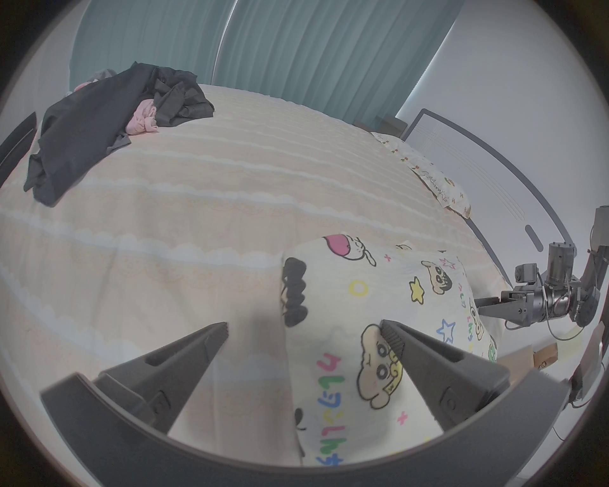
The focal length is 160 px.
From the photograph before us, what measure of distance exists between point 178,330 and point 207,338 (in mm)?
32

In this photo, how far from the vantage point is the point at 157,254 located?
0.10m

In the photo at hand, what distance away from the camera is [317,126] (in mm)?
541

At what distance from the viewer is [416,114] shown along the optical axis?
1.04 m

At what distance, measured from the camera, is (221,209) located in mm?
149

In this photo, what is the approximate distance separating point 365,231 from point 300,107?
1.06 meters

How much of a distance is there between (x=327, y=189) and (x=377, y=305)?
19.4 centimetres

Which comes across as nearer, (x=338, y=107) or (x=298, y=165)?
(x=298, y=165)

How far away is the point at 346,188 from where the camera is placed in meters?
0.27

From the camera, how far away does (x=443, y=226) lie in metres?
0.40

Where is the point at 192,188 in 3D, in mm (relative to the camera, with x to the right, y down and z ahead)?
(-119, -59, 151)

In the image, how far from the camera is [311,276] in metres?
0.10

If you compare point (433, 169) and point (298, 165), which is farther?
point (433, 169)

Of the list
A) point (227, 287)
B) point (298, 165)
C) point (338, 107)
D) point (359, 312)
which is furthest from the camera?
point (338, 107)

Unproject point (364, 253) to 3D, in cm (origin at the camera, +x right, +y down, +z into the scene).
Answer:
(4.6, 0.7, 11.8)

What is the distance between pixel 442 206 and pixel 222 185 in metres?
0.80

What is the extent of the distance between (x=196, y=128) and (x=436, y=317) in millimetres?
443

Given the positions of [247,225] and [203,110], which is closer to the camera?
[247,225]

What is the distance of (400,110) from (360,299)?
2.02 meters

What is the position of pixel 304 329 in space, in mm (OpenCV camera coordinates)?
(1, 47, 82)

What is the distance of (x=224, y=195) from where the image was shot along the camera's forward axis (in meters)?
0.16

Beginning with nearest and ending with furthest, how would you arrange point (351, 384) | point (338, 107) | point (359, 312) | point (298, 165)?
point (351, 384) < point (359, 312) < point (298, 165) < point (338, 107)

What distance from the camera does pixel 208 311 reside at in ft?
0.31
